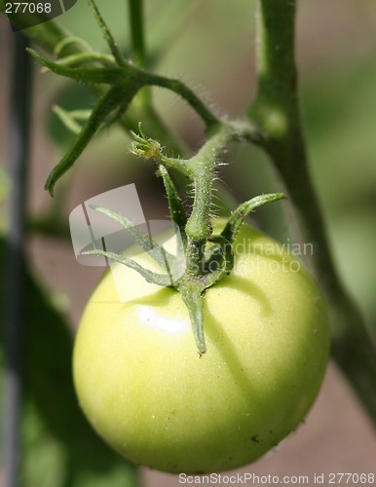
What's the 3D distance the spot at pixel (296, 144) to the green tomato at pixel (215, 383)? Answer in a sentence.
The distance is about 78 mm.

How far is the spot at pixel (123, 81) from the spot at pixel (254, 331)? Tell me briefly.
Straight line: 70 mm.

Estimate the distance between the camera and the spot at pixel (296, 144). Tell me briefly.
Estimated at 329 mm.

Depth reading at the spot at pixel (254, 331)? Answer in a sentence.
It's about 289 mm away.

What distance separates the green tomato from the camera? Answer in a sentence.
That's 286 mm.

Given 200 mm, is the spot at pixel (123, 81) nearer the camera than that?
no

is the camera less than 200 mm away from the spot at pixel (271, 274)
no

